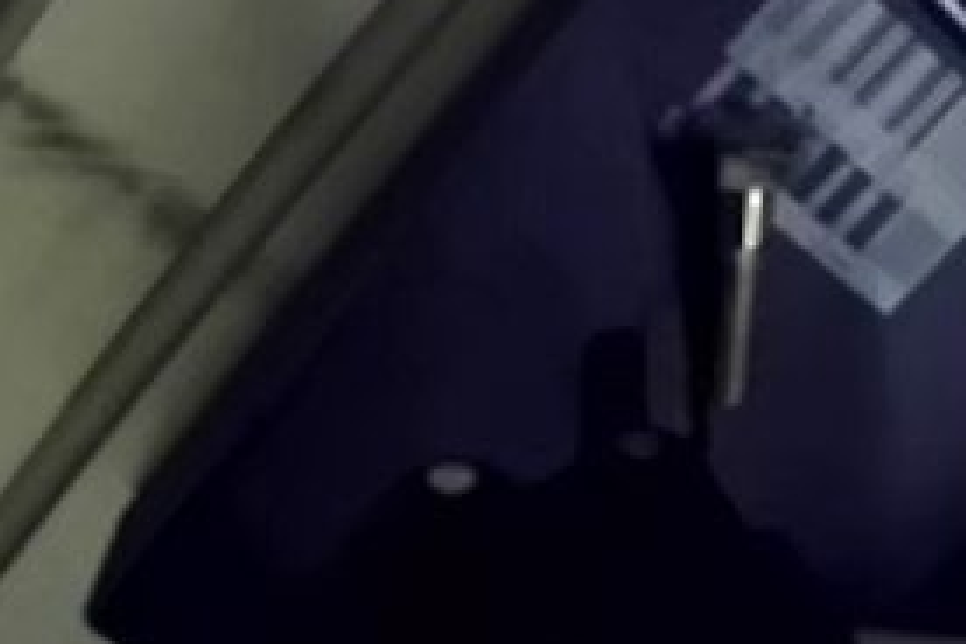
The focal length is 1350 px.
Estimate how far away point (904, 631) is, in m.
0.23
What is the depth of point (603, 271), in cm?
20.8
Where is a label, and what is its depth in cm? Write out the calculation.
Position in the image: (915, 155)
Edge pixels: (775, 211), (931, 50)
Apparent size = √((931 - 775)² + (211 - 50)²) = 224 px
Real size ≈ 3.4 cm
Distance from the camera = focal length · real size / apparent size = 1350 · 3.4 / 224 = 20.5 cm
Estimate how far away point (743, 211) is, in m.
0.19
